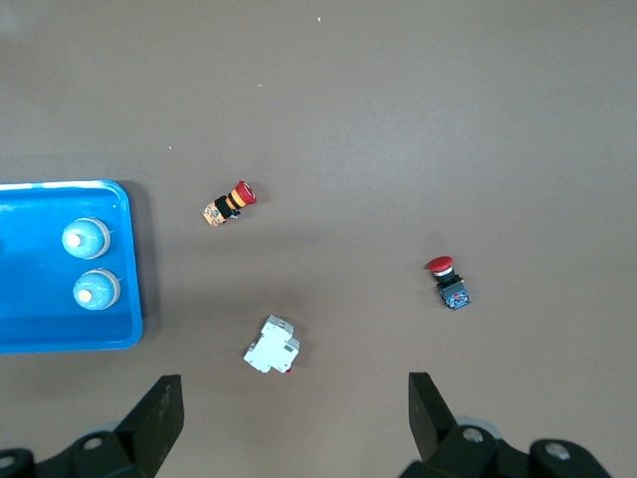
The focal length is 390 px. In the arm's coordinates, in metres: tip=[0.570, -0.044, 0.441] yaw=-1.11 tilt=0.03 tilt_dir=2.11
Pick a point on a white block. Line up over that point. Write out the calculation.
White block: at (271, 345)
Going straight down, the gripper lands at: (320, 245)
Error right in the picture ≈ -0.077 m
Error up in the picture ≈ -0.149 m
Picture right, in the arm's axes = (cos(yaw), sin(yaw)) = (cos(-1.11), sin(-1.11)) = (0.445, -0.896)
Picture up, in the arm's axes = (-sin(yaw), cos(yaw)) = (0.896, 0.445)
Move = error right × picture right + error up × picture up = -0.077 × (0.445, -0.896) + (-0.149) × (0.896, 0.445) = (-0.168, 0.003) m
Target = tip + move = (0.570, -0.044) + (-0.168, 0.003) = (0.402, -0.041) m
Length of the move = √((-0.168)² + 0.003²) = 0.168 m
Already lined up (within 0.02 m)? 0.168 ≥ 0.02, so no
